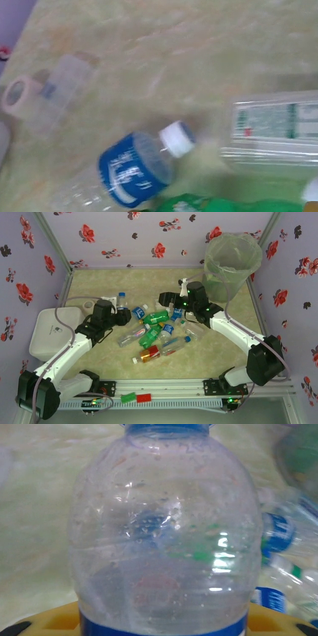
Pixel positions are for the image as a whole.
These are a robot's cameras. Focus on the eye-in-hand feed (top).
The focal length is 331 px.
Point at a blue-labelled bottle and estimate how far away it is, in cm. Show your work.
Pixel: (126, 173)
Opposite edges: (104, 151), (141, 202)
Apparent size = sqrt((141 - 104)**2 + (202 - 151)**2) = 63 px
Actual size ~ 5.9 cm
Depth = focal length * actual size / apparent size = 331 * 5.9 / 63 = 31.0 cm
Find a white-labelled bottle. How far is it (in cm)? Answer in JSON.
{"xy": [303, 127], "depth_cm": 22.2}
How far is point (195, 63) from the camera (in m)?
0.378
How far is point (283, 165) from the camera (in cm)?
23.8
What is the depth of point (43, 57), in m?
0.593
